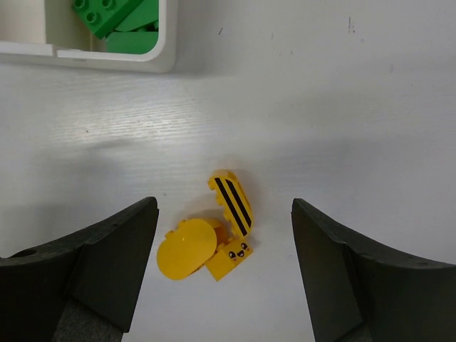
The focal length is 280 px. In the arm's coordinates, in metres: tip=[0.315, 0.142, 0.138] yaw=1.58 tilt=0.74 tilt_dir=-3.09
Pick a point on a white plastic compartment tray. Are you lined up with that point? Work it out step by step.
White plastic compartment tray: pixel (27, 26)
Where the gripper would land if lowered straight down: (232, 174)
Offset right in the image ≈ -0.184 m
Offset up in the image ≈ 0.131 m
Image right, in the arm's axes = (cos(yaw), sin(yaw)) = (cos(1.58), sin(1.58)) = (-0.009, 1.000)
Image up, in the arm's axes = (-sin(yaw), cos(yaw)) = (-1.000, -0.009)
Move = offset right × image right + offset up × image up = -0.184 × (-0.009, 1.000) + 0.131 × (-1.000, -0.009) = (-0.129, -0.185) m
Goal = tip + move = (0.315, 0.142) + (-0.129, -0.185) = (0.186, -0.043) m
Length of the move = √((-0.129)² + (-0.185)²) = 0.226 m
Lined up (within 0.02 m)? 0.226 ≥ 0.02, so no
